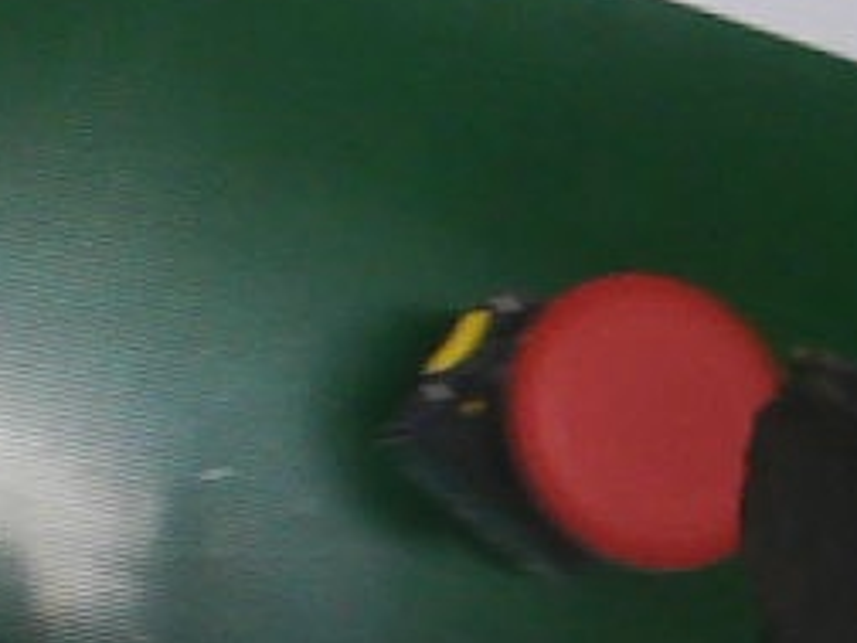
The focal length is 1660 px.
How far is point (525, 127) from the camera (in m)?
0.304
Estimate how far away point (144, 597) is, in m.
0.273
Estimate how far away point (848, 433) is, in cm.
10.3
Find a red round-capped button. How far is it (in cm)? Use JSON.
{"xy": [644, 386], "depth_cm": 22.8}
